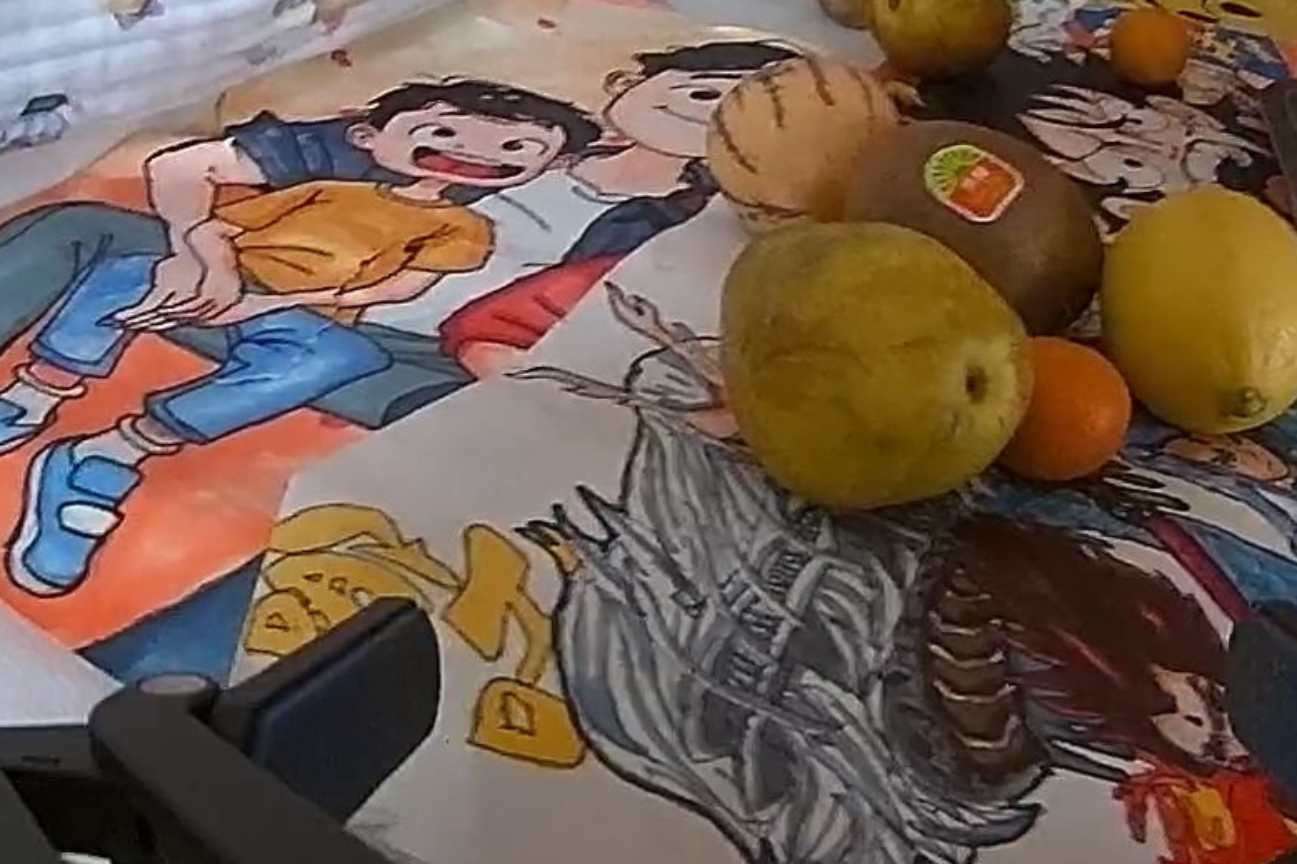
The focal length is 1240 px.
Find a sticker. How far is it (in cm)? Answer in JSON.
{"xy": [966, 172], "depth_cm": 27.6}
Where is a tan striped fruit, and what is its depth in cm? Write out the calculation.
Pixel: (789, 135)
Endpoints: (741, 213), (846, 62)
Apparent size = sqrt((846 - 741)^2 + (213 - 62)^2) = 184 px
Physical size ≈ 4.8 cm
Depth = focal length * physical size / apparent size = 1240 * 4.8 / 184 = 32.3 cm
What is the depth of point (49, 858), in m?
0.061
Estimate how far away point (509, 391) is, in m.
0.256
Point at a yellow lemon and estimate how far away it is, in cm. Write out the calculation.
Pixel: (1216, 307)
Endpoints: (1143, 211), (1282, 408)
Apparent size = sqrt((1282 - 1143)^2 + (408 - 211)^2) = 241 px
Physical size ≈ 5.5 cm
Depth = focal length * physical size / apparent size = 1240 * 5.5 / 241 = 28.3 cm
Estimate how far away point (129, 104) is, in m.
0.282
